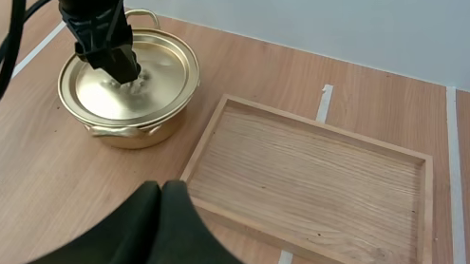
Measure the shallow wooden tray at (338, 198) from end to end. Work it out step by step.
Actual span ≈ 26.0 cm
Edge pixels: (200, 140), (431, 232)
Apparent span = √((431 − 200)² + (232 − 140)²) = 249 px
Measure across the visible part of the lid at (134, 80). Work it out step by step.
Actual span ≈ 16.6 cm
Edge pixels: (68, 108), (194, 55)
Apparent span = √((194 − 68)² + (108 − 55)²) = 137 px
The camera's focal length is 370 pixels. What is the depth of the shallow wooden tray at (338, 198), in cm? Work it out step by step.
Distance from the camera = focal length × actual span ÷ apparent span = 370 × 26.0 ÷ 249 = 38.6 cm
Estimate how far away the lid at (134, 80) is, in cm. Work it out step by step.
Distance from the camera = focal length × actual span ÷ apparent span = 370 × 16.6 ÷ 137 = 44.8 cm
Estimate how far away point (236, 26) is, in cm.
60.3
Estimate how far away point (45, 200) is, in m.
0.42
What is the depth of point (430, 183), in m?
0.40
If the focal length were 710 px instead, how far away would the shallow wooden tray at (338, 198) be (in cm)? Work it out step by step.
Distance from the camera = focal length × actual span ÷ apparent span = 710 × 26.0 ÷ 249 = 74.1 cm
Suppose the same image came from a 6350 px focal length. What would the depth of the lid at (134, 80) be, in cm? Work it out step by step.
Distance from the camera = focal length × actual span ÷ apparent span = 6350 × 16.6 ÷ 137 = 769.4 cm
